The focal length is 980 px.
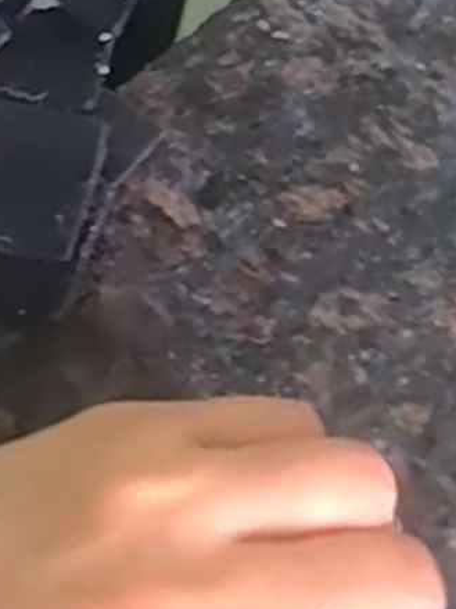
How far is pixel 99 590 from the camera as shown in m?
0.165

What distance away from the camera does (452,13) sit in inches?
9.74

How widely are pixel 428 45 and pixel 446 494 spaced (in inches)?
4.36

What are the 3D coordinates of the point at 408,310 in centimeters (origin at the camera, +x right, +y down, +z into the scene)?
(4.3, 0.1, 23.5)

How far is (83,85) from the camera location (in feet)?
0.788

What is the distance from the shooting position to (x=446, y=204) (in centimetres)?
23.9

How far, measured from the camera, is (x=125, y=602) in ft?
0.537

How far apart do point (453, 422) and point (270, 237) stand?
6.1 centimetres

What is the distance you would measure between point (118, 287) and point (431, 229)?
0.078 m

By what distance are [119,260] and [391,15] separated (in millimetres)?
95

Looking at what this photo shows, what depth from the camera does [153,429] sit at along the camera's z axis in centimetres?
18.7

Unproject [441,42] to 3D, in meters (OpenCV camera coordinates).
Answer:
(0.056, -0.068, 0.246)

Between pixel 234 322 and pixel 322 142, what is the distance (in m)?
0.050

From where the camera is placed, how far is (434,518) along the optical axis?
0.227 metres

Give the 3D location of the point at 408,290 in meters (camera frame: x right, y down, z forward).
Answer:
(0.043, -0.004, 0.236)

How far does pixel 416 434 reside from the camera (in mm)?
230

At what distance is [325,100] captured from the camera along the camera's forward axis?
24.5 centimetres
